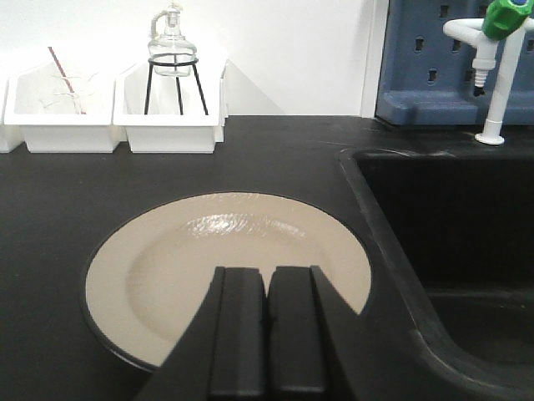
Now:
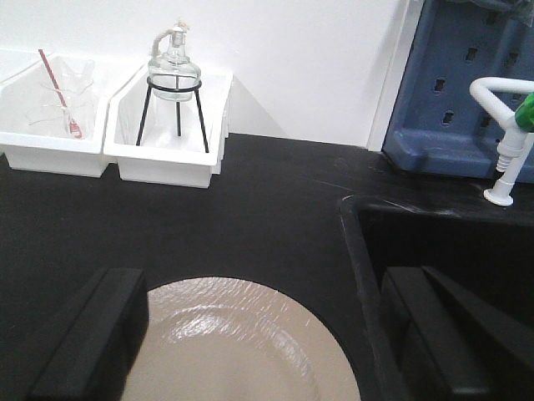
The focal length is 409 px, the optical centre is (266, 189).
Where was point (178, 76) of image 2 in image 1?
[175, 54]
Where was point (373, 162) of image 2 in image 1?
[367, 125]
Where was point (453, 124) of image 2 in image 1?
[438, 82]
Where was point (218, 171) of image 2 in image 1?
[221, 139]
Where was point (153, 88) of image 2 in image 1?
[154, 66]
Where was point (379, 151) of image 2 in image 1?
[372, 117]
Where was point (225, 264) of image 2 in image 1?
hidden
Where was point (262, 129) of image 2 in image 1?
[259, 109]
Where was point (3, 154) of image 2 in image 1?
[23, 141]
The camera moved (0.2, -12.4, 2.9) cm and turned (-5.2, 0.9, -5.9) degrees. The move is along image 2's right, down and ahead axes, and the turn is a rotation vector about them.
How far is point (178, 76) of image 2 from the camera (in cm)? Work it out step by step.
Match in image 1: (175, 54)
Lens distortion: small
Without the rotation = (175, 54) rotated by (5.2, -0.9, 5.9) degrees = (182, 1)
Disparity in y = 1 − 76 = -75 px
Pixels from centre = 1 − 189 = -188 px
Depth = (focal length × move down − pixels from centre × move ahead) ÷ disparity = (409 × (-12.4) − (-188) × 2.9) ÷ (-75) = (-5071.6 − (-545.2)) ÷ (-75) = -4526.4 ÷ (-75) = 60.4 cm
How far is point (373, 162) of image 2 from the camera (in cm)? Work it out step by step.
Match in image 1: (367, 125)
Lens distortion: small
Without the rotation = (367, 125) rotated by (5.2, -0.9, 5.9) degrees = (370, 97)
Disparity in y = 97 − 162 = -65 px
Pixels from centre = 97 − 189 = -92 px
Depth = (focal length × move down − pixels from centre × move ahead) ÷ disparity = (409 × (-12.4) − (-92) × 2.9) ÷ (-65) = (-5071.6 − (-266.8)) ÷ (-65) = -4804.8 ÷ (-65) = 73.9 cm
